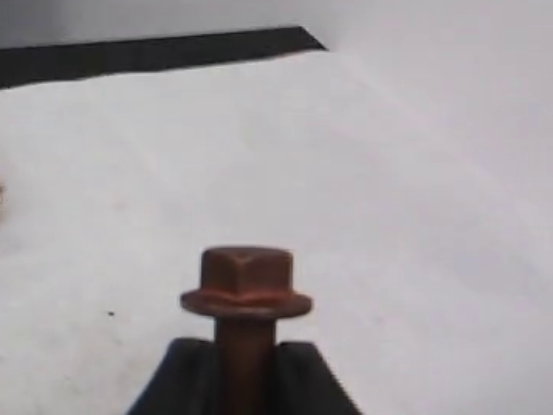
depth reading for the bolt at x=245, y=304:
11.2 centimeters.
the surface at x=422, y=56 camera depth:
88.1 centimeters.
distance from camera to the surface at x=364, y=8:
91.8 centimeters.
the surface at x=149, y=293 distance to camera:
55.2 centimeters.
the surface at x=493, y=87 depth:
83.2 centimeters.
